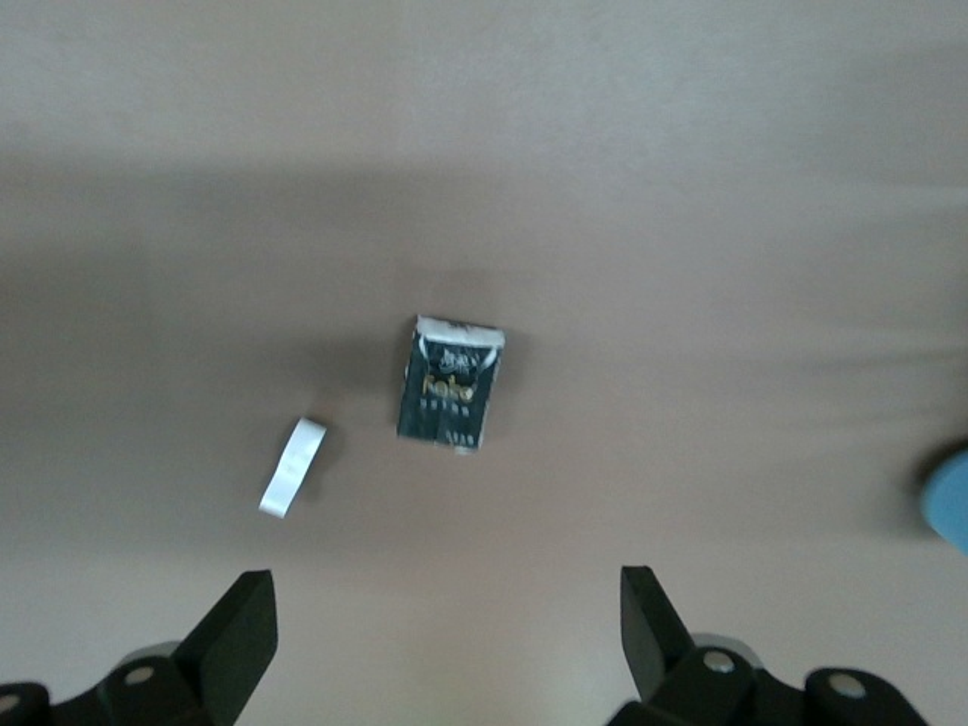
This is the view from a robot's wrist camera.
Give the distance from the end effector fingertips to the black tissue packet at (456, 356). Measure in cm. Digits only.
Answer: 19
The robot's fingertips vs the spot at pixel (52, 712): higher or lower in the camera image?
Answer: higher
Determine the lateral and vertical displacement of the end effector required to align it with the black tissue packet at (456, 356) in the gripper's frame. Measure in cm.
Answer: left by 1, up by 4
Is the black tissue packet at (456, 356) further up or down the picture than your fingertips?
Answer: up
